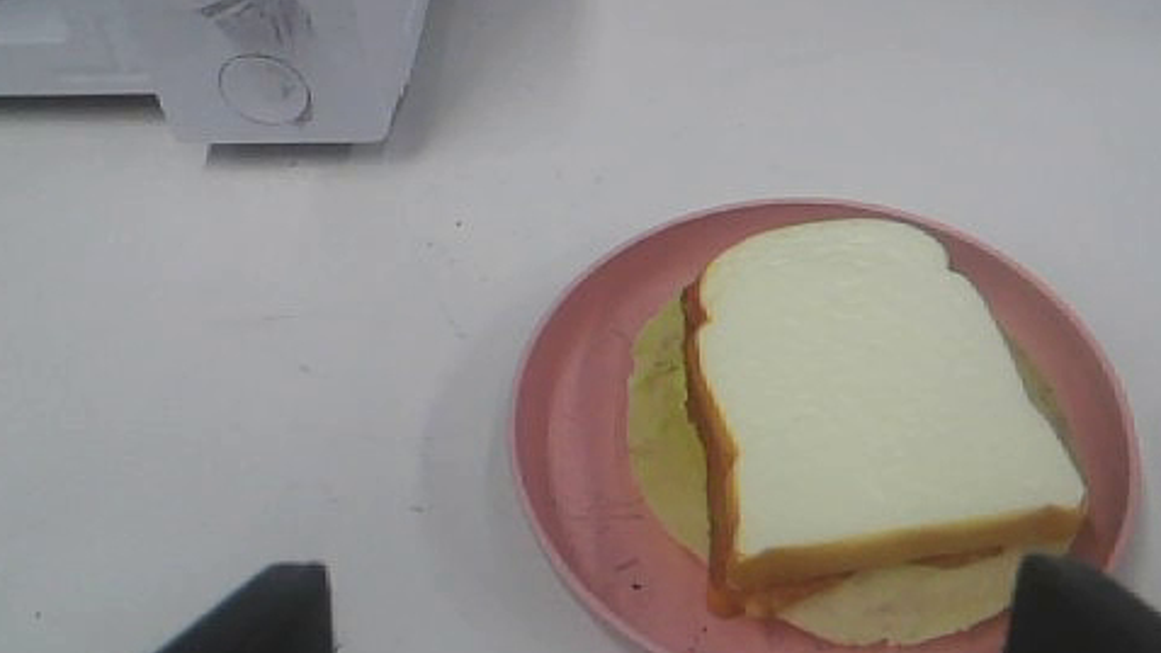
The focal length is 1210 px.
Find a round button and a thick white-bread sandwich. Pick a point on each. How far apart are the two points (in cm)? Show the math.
Round button: pixel (265, 88), depth ≈ 50.7 cm
Thick white-bread sandwich: pixel (875, 438), depth ≈ 36.8 cm
Offset across the image ≈ 26.6 cm
Depth offset = 50.7 - 36.8 = 13.9 cm
Straight-line distance = √(offset across the image² + depth offset²) = √(26.6² + 13.9²) = 30.0 cm
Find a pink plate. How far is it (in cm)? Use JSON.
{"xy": [627, 571], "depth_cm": 38.9}
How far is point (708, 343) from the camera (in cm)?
39.6
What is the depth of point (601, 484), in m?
0.41
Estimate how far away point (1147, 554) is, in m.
0.40
